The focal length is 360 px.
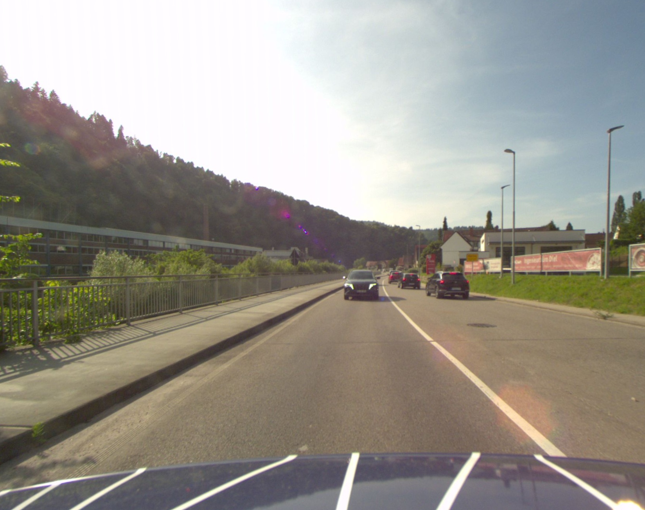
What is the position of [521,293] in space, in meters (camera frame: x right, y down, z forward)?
(7.40, 1.44, 12.42)

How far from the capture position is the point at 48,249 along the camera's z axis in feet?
209

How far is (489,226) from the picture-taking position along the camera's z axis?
1975 inches

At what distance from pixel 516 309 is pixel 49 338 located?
9865mm

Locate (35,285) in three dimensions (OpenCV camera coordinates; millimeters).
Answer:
(-5072, 568, 6892)

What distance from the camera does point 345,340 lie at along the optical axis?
839 centimetres

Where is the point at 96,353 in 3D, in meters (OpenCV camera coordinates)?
(-3.95, 1.76, 6.67)

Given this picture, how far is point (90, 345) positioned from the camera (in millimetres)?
7310

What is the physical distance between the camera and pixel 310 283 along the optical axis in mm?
32946

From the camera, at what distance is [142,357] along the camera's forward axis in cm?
642

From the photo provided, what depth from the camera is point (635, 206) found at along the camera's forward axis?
6952 centimetres

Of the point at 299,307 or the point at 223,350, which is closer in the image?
the point at 223,350

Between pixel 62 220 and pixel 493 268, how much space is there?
70668 millimetres

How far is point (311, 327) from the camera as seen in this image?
10516 mm

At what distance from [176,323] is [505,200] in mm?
21594

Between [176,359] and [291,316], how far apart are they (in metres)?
6.79

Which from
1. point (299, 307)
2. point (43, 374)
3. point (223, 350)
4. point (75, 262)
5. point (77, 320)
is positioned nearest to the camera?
point (43, 374)

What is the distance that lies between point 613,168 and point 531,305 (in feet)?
27.5

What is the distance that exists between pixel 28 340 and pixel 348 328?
6.72 meters

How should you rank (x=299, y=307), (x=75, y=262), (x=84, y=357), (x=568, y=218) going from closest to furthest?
(x=84, y=357) → (x=299, y=307) → (x=568, y=218) → (x=75, y=262)

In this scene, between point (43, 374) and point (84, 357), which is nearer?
point (43, 374)

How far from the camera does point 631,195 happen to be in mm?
70257

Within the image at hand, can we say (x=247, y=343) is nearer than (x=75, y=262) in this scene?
Yes
